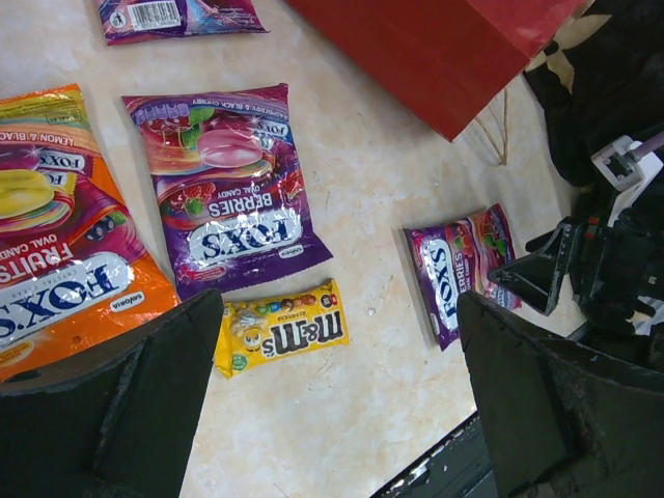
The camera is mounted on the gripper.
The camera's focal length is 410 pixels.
**If this photo were rotated a quarter turn counterclockwise, would the purple packet near (x=220, y=149) end up below or above the orange packet near (x=81, y=282)?**
Above

**Which way does the purple packet near (x=220, y=149) slide in the picture if it's pulled toward the orange packet near (x=81, y=282), left or right?**
Left

